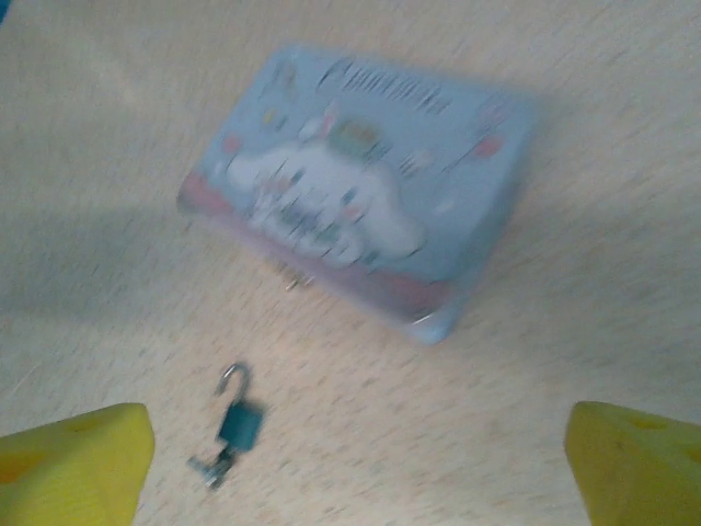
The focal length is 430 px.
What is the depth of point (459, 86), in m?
0.226
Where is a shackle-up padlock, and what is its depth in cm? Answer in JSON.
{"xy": [242, 422], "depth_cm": 26.6}
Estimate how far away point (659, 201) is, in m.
0.249
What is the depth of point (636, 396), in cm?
22.0
